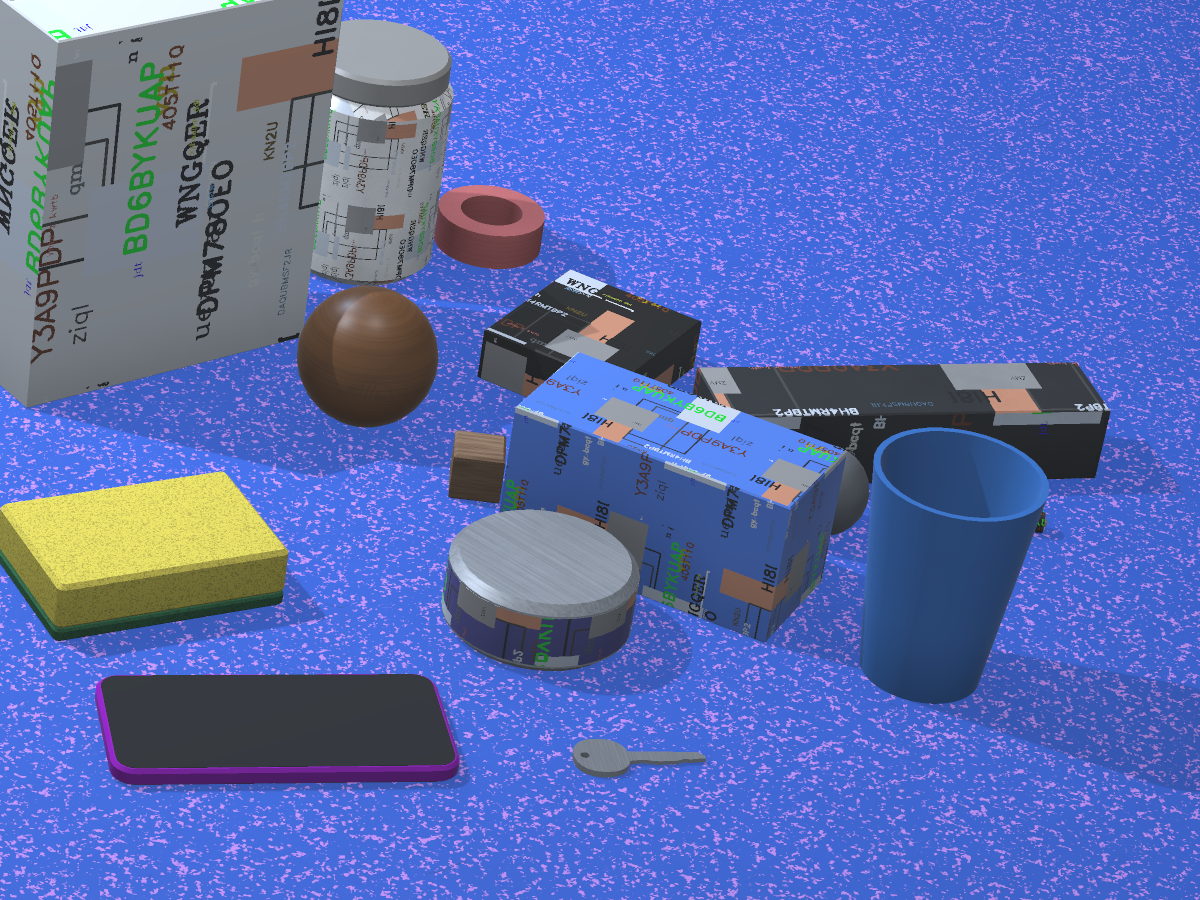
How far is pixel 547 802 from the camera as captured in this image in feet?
5.94

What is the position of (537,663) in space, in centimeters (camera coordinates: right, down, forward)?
(-2.7, 9.3, 188.9)

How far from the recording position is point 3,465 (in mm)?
1978

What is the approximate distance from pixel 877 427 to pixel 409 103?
0.28m

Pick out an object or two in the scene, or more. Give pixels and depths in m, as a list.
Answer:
- ball [367,356]: 2.010 m
- box [681,490]: 1.926 m

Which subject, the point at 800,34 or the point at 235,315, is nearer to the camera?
the point at 235,315

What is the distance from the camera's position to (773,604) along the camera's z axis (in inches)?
76.01

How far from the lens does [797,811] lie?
1.83 meters

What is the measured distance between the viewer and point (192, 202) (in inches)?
79.80

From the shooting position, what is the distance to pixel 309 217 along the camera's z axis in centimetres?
208.1

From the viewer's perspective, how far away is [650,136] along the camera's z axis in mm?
2363

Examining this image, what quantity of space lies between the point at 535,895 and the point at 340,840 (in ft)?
0.27

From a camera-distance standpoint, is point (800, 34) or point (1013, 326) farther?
point (800, 34)

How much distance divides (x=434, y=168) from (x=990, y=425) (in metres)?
0.31

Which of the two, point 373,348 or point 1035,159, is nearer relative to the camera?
point 373,348

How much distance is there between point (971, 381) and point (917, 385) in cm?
2.9

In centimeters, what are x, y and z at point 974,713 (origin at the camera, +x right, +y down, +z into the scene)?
(16.5, 11.6, 191.5)

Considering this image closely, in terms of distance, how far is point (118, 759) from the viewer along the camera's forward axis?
1780mm
